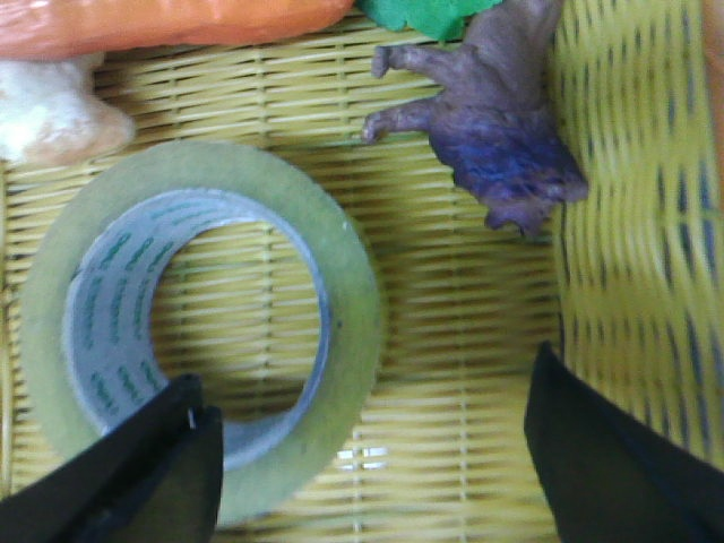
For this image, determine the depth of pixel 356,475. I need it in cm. The camera is 20.7 cm from pixel 356,475.
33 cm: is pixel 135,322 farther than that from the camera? no
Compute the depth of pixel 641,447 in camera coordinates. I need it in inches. Maybe 3.2 in.
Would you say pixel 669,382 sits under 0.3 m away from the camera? yes
